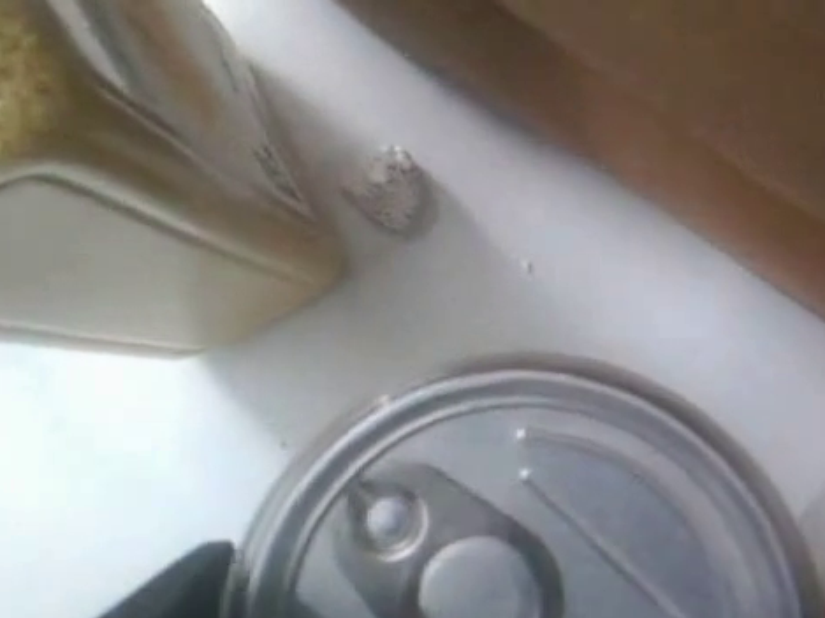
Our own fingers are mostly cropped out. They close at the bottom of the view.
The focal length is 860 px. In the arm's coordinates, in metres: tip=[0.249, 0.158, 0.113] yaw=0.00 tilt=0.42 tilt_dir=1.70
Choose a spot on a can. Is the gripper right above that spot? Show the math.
Can: at (512, 599)
Going straight down, the gripper lands at: (538, 612)
Error right in the image ≈ -0.003 m
Error up in the image ≈ 0.005 m
Image right, in the arm's axes = (cos(yaw), sin(yaw)) = (cos(0.00), sin(0.00)) = (1.000, 0.000)
Image up, in the arm's axes = (-sin(yaw), cos(yaw)) = (0.000, 1.000)
Move = error right · image right + error up · image up = -0.003 · (1.000, 0.000) + 0.005 · (0.000, 1.000) = (-0.003, 0.005) m
Goal = tip + move = (0.249, 0.158) + (-0.003, 0.005) = (0.246, 0.163) m
Length of the move = √((-0.003)² + 0.005²) = 0.006 m
Lined up (within 0.02 m)? 0.006 < 0.02, so yes
